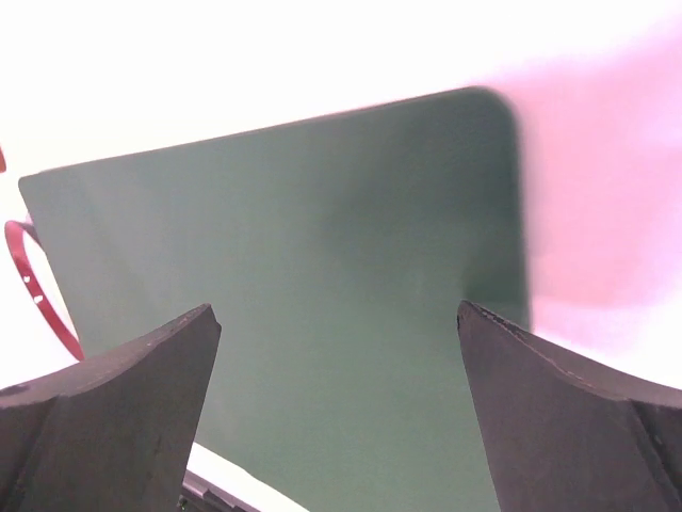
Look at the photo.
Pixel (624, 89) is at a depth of 10 cm.
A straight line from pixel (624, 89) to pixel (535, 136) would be 2 cm long.
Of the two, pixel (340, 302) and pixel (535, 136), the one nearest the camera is pixel (535, 136).
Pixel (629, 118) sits 10 cm from the camera.
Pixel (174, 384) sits 11 cm from the camera.
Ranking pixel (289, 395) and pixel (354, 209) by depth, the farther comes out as pixel (289, 395).
